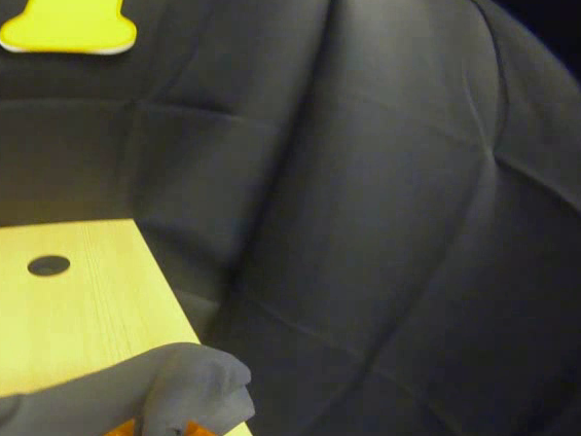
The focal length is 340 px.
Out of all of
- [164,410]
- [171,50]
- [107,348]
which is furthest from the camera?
[171,50]

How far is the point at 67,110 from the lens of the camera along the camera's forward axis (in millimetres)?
331

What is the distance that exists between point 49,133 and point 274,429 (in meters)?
0.63

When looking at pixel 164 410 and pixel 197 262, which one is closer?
pixel 164 410

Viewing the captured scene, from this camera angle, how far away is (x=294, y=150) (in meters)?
0.50

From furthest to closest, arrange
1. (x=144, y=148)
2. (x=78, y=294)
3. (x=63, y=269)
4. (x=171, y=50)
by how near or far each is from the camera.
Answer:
(x=144, y=148)
(x=171, y=50)
(x=63, y=269)
(x=78, y=294)

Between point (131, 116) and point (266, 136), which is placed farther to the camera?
point (266, 136)

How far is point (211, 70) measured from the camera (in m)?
0.42

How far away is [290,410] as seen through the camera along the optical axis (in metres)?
0.46

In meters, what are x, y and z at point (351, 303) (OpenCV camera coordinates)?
(0.089, 0.125, 0.440)

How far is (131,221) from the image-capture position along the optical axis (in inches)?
18.44

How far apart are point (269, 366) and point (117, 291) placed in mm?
292

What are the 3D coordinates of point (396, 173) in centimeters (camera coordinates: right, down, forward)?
(14.7, -7.2, 42.8)

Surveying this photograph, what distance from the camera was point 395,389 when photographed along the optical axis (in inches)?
16.35

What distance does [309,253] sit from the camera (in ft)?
1.53

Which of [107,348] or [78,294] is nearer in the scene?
[107,348]

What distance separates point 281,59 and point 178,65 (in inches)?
6.39

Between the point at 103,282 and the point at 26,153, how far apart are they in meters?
0.23

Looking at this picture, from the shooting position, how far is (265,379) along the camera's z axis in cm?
47.0

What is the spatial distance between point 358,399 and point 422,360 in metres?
0.12

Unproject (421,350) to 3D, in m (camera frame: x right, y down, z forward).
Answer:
(0.204, 0.186, 0.412)

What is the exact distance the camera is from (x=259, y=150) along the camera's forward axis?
1.667 feet

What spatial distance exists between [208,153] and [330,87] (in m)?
0.22
